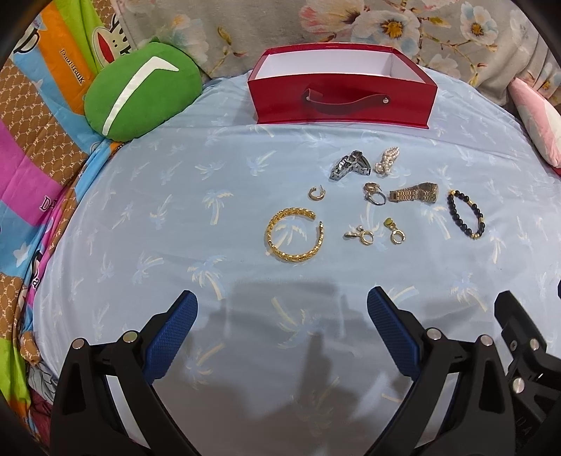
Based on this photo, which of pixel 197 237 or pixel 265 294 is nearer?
pixel 265 294

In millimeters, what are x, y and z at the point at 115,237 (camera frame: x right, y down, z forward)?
(-246, 15, 254)

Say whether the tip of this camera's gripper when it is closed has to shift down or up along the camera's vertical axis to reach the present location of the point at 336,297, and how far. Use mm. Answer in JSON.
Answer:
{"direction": "down", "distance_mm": 24}

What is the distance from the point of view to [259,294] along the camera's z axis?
185 mm

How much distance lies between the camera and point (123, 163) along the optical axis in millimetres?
385

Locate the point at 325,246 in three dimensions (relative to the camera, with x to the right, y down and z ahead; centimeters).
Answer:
(4.3, 1.8, 20.4)

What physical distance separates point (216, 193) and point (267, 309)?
0.532 ft

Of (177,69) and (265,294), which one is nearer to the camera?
(265,294)

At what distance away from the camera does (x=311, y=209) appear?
231 mm

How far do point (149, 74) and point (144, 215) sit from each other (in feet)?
1.44

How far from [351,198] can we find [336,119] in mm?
186

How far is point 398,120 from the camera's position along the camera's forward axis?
0.31 m

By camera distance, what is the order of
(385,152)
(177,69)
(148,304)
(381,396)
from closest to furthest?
(381,396) → (148,304) → (385,152) → (177,69)

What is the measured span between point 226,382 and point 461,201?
33.0 centimetres

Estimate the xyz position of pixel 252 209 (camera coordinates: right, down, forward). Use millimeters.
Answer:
(-31, -21, 244)

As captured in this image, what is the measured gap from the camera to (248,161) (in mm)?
295

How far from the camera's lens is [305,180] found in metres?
0.26

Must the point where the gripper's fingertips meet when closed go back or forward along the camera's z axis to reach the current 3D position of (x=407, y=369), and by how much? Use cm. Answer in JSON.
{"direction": "back", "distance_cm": 7.1}

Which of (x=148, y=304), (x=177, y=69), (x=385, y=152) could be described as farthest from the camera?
(x=177, y=69)

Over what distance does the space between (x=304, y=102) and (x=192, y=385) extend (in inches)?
15.89

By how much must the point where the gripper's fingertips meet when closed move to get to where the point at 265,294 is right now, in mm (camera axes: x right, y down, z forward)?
(-12, 24, 54)

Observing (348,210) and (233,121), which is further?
(233,121)

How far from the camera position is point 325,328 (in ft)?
0.52

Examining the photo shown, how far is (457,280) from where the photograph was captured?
0.15m

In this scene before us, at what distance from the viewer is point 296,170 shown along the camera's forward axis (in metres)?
0.27

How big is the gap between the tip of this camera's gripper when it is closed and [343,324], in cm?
7.4
